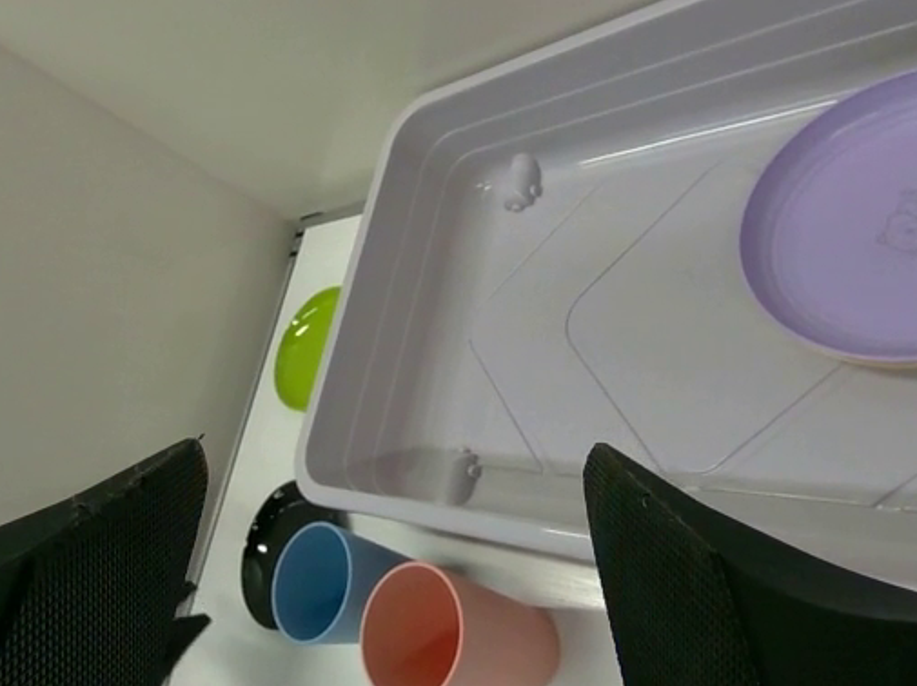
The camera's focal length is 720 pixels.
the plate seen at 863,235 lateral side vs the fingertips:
Right.
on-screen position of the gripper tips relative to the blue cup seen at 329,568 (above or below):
Above.
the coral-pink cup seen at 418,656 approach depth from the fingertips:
7.7 cm.
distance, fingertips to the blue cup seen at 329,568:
43.9 cm.
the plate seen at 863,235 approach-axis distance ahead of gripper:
27.0 cm.
